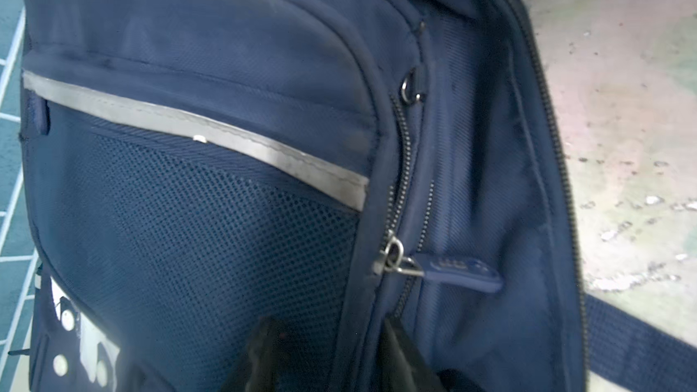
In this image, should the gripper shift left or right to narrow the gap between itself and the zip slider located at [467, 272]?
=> Right.
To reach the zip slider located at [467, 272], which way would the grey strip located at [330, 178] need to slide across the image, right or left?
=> Right.
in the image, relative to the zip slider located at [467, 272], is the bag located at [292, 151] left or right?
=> Left.
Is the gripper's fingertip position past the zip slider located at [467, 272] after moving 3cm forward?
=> Yes.
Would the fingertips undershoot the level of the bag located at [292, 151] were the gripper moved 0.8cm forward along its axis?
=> Yes.
